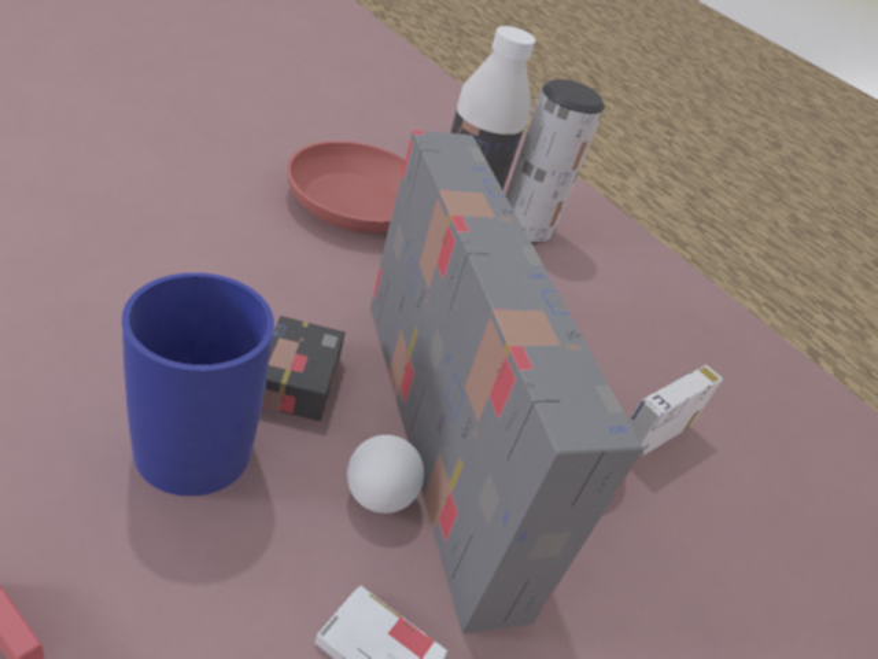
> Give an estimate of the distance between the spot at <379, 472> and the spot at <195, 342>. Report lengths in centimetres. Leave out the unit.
12.5
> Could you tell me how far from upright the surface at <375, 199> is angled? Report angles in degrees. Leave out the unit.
90
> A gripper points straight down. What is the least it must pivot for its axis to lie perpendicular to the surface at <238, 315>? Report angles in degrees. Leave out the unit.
90
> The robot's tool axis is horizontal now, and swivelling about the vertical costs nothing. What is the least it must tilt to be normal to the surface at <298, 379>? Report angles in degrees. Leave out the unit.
88
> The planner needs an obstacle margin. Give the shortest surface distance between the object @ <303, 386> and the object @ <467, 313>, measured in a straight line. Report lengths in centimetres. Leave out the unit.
3.1
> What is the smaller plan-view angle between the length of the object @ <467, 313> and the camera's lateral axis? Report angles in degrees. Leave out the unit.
75
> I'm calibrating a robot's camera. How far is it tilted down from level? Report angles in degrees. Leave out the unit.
40
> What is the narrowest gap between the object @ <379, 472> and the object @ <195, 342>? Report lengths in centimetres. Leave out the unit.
5.4
